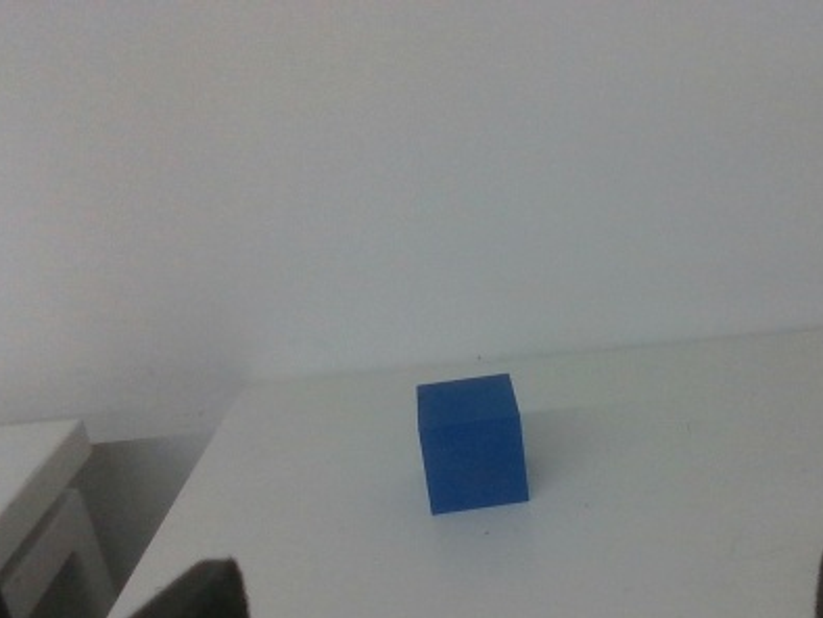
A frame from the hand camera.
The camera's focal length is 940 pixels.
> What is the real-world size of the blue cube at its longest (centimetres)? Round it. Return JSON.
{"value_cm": 7}
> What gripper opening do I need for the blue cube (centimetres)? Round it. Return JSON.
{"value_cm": 5}
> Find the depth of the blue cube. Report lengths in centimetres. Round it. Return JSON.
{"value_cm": 48}
